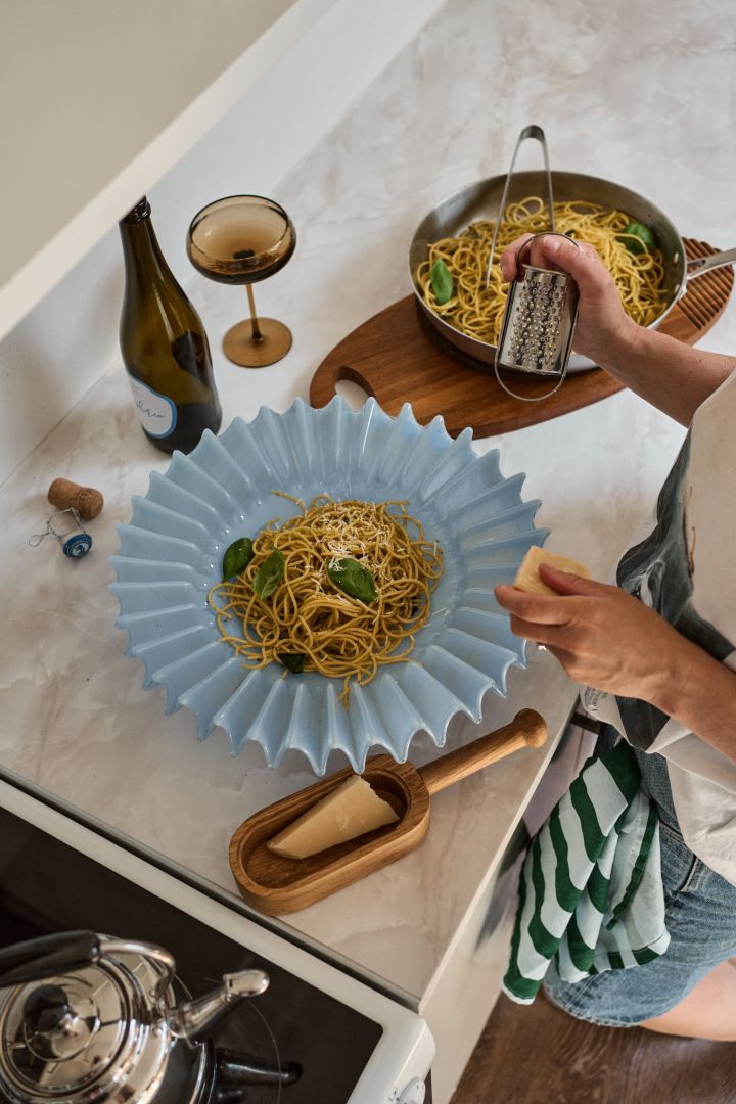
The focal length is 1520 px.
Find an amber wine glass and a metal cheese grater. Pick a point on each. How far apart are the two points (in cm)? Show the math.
Amber wine glass: at (246, 262), depth ≈ 145.3 cm
Metal cheese grater: at (534, 303), depth ≈ 137.8 cm
Gap across the image ≈ 27.2 cm
Depth gap = 145.3 - 137.8 = 7.5 cm
Distance = √(gap across the image² + depth gap²) = √(27.2² + 7.5²) = 28.2 cm
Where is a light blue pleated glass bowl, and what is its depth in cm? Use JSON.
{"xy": [246, 504], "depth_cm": 142.2}
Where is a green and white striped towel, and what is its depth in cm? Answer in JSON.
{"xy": [591, 881], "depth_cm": 142.2}
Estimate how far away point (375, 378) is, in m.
1.585
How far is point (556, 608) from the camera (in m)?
1.168
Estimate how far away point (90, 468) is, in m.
1.542
